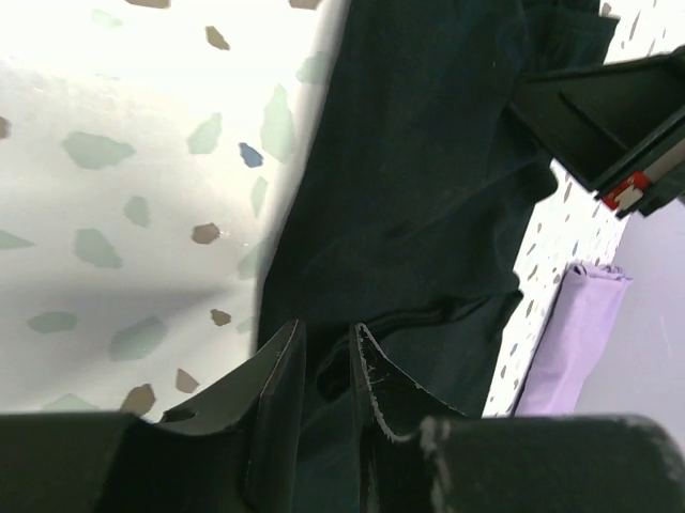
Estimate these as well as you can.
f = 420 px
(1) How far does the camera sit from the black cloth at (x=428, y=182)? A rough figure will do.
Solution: about 0.22 m
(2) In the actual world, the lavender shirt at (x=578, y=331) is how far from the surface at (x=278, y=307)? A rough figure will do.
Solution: about 0.43 m
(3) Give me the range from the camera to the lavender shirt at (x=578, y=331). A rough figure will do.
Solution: about 0.48 m
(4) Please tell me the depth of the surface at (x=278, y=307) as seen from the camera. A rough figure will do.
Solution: about 0.18 m
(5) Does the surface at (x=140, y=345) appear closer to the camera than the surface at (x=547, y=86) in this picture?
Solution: yes
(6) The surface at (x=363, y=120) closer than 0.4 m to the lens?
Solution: yes
